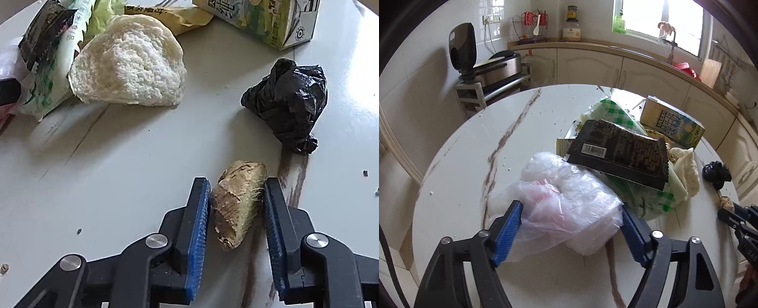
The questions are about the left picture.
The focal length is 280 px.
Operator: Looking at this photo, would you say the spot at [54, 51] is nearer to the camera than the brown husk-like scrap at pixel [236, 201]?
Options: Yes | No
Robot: No
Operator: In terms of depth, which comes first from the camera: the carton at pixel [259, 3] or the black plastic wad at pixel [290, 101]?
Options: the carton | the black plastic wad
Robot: the black plastic wad
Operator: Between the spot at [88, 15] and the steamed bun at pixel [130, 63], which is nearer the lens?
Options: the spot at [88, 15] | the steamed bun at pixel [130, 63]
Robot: the steamed bun at pixel [130, 63]
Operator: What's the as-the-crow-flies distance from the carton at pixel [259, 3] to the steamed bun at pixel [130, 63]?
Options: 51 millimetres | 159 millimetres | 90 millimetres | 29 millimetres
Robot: 90 millimetres
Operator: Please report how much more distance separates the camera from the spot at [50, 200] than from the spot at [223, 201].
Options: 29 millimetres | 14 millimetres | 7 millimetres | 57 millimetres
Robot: 29 millimetres
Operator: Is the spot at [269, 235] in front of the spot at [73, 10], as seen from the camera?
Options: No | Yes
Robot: Yes
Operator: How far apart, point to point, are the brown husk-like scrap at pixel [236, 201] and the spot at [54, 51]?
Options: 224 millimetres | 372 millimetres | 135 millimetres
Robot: 135 millimetres
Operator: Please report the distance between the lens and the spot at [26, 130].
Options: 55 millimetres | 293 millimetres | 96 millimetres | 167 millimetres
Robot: 167 millimetres
